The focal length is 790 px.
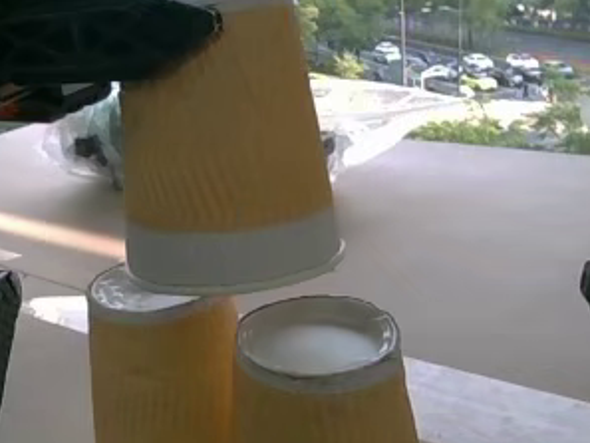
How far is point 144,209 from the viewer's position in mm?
240

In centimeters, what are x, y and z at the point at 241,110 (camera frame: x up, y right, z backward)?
(3.2, -1.6, -22.7)

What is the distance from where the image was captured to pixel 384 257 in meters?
0.507

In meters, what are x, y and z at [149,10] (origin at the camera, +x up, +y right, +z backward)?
(0.059, -0.041, -0.216)

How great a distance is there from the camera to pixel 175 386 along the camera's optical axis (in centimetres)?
27.7

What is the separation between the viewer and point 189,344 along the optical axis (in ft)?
0.903

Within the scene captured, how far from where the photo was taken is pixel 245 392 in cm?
24.8

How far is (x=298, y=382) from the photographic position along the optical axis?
9.29 inches

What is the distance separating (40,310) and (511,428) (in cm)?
27.5

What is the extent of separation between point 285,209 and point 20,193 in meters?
0.508

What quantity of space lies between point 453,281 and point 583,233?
10.2 centimetres

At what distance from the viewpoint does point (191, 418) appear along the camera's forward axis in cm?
28.1

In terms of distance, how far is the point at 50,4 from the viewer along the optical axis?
224 mm

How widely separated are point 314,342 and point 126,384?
0.073 meters

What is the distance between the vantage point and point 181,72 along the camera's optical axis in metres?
0.226

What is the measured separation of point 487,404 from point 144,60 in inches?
8.84

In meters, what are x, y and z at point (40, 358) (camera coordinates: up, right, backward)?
(-0.073, -0.135, -0.411)
